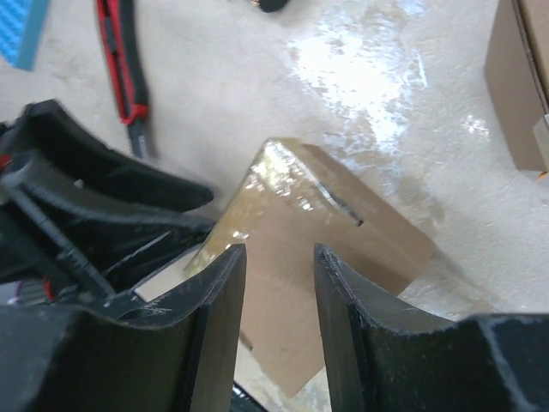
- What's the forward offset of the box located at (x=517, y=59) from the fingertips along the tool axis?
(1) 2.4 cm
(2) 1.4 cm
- (1)
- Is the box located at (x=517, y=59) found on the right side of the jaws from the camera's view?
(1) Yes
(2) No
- (1)
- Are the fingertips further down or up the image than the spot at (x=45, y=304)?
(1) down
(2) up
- (2)
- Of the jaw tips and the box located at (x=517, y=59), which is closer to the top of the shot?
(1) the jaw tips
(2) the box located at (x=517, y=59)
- (2)
